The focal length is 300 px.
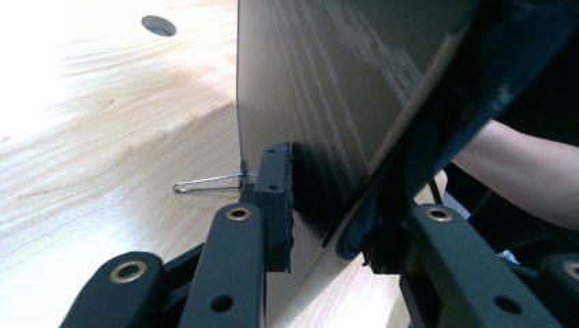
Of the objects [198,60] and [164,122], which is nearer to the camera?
[164,122]

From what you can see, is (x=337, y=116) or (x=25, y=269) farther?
(x=25, y=269)

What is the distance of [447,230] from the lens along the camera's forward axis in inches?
2.71

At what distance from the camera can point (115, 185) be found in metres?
0.274

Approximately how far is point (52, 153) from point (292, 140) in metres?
0.255

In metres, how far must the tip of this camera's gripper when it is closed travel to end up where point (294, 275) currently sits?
0.045

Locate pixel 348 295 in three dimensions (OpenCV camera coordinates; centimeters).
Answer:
(6.4, 14.1, 31.6)

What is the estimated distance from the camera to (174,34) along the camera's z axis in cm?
44.5

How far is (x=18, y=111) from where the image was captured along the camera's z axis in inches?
10.75

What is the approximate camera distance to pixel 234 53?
0.487 m

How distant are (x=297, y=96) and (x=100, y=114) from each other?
280mm

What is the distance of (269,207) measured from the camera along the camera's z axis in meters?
0.082

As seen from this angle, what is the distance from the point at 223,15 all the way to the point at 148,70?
23.2cm

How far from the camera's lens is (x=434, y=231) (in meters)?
0.068

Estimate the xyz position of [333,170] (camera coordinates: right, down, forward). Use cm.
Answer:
(1.2, 0.2, 7.9)

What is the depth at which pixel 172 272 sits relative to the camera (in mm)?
68

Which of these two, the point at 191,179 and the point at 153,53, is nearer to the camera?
the point at 191,179

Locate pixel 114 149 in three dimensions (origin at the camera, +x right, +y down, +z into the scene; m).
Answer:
(-0.175, -0.014, 0.294)

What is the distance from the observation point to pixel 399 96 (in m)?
0.051

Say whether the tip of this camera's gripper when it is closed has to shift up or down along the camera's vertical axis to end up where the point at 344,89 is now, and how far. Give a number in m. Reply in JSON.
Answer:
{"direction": "up", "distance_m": 0.020}

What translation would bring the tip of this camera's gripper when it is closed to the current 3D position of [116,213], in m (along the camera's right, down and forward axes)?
(-0.162, 0.042, 0.148)

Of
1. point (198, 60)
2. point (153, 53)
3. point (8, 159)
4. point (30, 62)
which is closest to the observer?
point (8, 159)

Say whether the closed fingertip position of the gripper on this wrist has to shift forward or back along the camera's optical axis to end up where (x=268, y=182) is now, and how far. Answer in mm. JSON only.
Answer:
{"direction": "back", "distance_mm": 25}

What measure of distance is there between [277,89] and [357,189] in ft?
0.385

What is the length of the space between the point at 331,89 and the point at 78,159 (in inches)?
11.13

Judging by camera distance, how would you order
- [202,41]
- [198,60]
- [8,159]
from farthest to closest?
[202,41]
[198,60]
[8,159]
